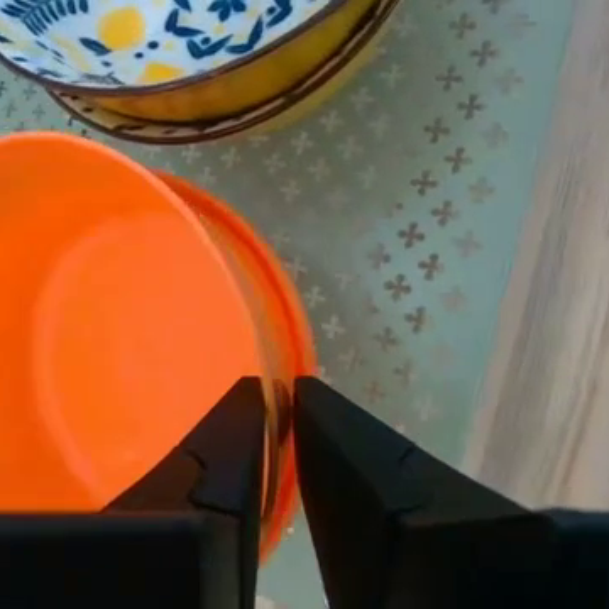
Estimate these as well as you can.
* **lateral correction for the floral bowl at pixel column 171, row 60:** 0.03 m to the left
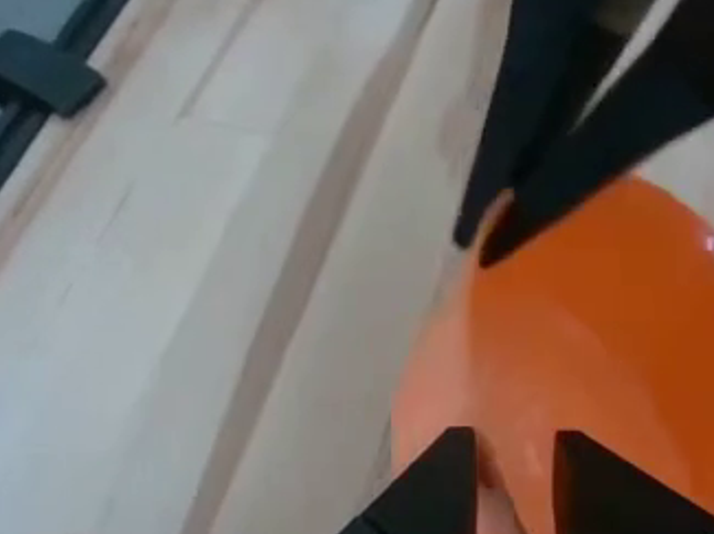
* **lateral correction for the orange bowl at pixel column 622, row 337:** 0.03 m to the right
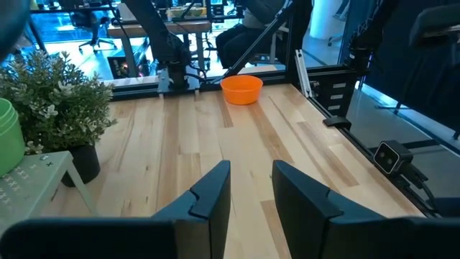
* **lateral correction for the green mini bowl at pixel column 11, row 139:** 0.25 m to the left
